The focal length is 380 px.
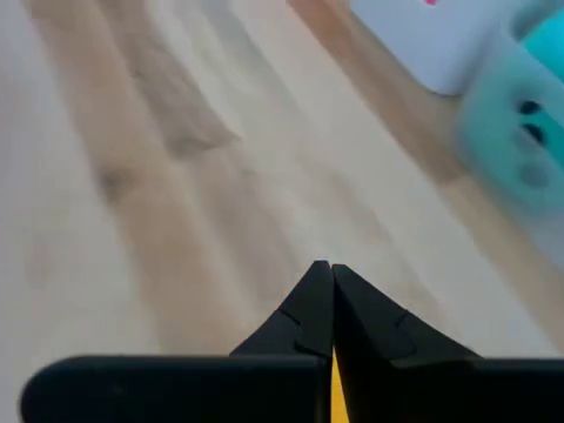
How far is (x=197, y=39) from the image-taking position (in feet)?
0.868

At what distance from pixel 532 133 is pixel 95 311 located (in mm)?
228

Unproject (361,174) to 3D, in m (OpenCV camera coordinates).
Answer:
(0.047, -0.022, 0.227)

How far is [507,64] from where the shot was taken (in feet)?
0.589

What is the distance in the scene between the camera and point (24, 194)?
0.204 metres

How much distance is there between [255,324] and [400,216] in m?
0.100

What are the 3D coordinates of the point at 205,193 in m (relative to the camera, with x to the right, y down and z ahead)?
(-0.042, -0.010, 0.213)

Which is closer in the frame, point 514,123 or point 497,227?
point 514,123

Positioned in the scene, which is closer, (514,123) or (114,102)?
(514,123)

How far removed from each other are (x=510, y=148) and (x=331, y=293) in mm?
168

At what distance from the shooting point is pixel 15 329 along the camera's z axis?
0.574 ft

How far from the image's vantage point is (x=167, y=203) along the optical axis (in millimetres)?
209

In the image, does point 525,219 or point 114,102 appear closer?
point 525,219

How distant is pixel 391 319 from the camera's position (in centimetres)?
7.1

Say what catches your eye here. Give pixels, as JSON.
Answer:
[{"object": "narrow yellow strip", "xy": [333, 382]}]

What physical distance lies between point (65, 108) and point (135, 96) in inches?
1.59

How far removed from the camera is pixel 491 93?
7.67 inches

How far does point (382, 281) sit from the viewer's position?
0.651 ft
